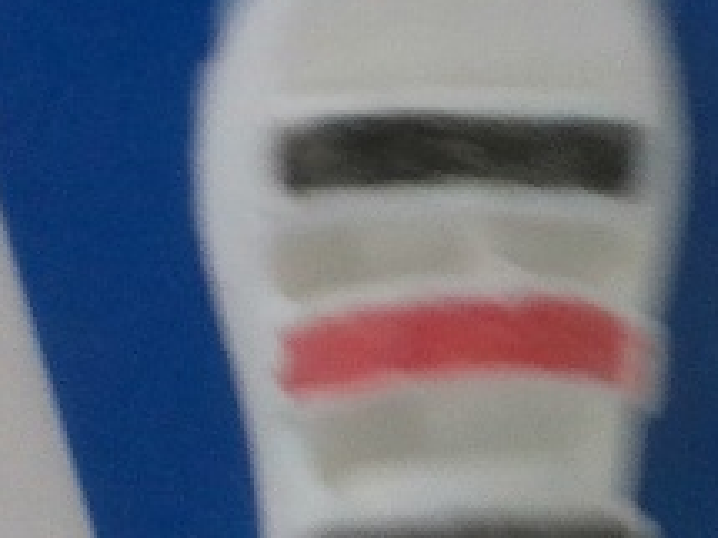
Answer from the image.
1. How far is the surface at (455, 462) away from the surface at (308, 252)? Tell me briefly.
About 32 mm apart.
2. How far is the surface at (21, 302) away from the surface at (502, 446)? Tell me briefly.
About 64 mm apart.
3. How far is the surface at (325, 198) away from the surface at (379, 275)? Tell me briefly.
About 12 mm apart.
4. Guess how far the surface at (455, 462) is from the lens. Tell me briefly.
Depth: 188 mm.
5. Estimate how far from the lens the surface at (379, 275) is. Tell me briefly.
Its depth is about 188 mm.
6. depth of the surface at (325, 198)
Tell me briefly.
It's roughly 184 mm from the lens.
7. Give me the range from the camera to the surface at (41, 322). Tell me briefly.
The depth is 202 mm.
